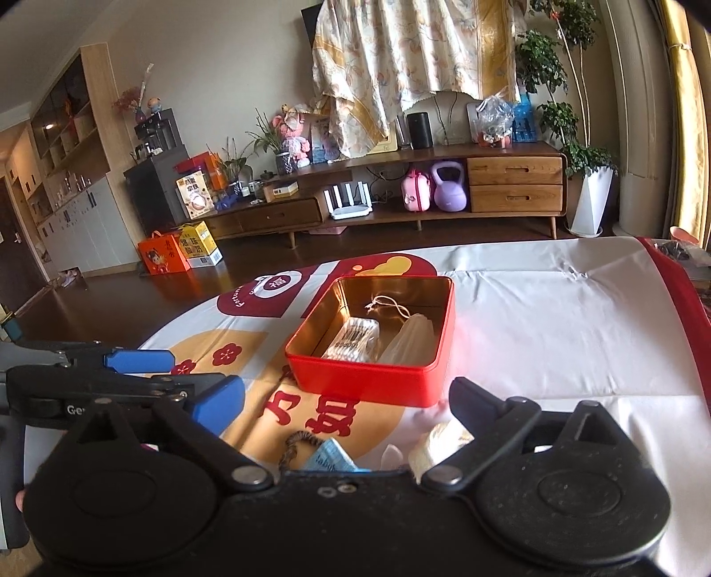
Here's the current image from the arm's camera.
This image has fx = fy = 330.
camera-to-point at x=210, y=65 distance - 5.7 feet
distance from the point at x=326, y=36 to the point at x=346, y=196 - 3.3 feet
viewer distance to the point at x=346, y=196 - 6.4 feet
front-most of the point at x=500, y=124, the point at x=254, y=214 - the point at x=500, y=124
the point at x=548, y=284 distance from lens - 1.6 feet
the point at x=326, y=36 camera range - 4.6 feet
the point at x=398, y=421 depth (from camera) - 1.1 feet
